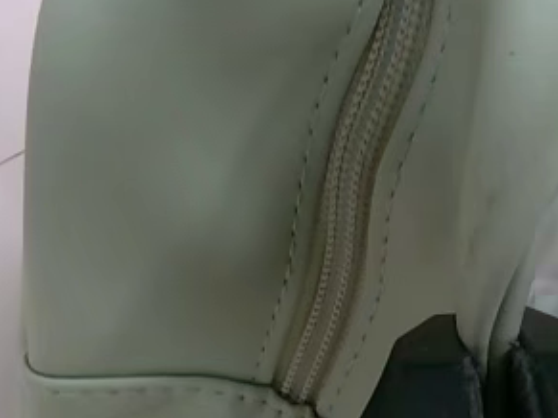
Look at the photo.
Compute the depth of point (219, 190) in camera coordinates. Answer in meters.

About 0.116 m.

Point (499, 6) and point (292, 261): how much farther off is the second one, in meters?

0.033 m.

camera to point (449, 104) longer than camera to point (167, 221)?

No.

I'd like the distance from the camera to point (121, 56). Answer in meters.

Estimated at 0.112 m.

